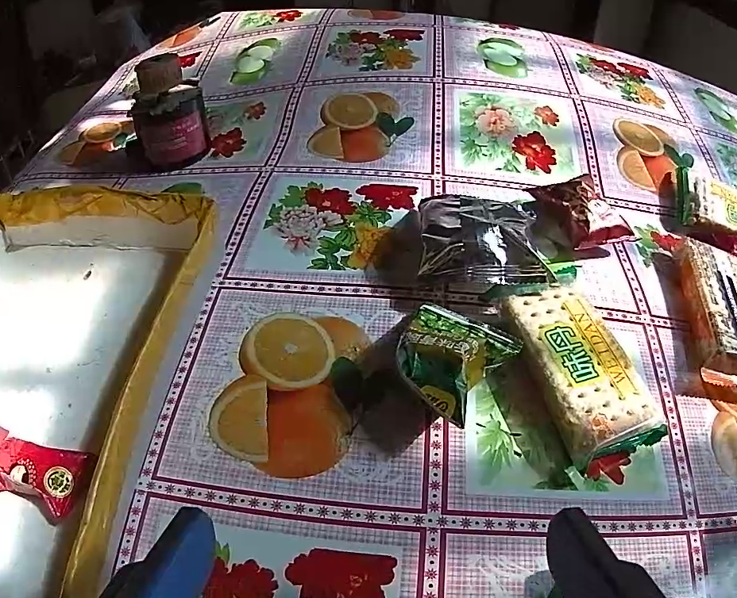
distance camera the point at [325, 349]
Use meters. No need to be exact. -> The point at [325, 349] sits about 0.24 meters away.
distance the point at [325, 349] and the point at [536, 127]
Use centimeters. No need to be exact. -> About 27 centimeters, straight-line.
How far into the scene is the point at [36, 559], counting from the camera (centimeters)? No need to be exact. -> The camera is 15 centimeters from the point at [36, 559].
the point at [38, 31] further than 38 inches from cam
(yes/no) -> Yes
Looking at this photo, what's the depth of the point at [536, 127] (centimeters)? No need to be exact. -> I'd estimate 37 centimeters.
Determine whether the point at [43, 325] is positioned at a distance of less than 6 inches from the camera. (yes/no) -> No
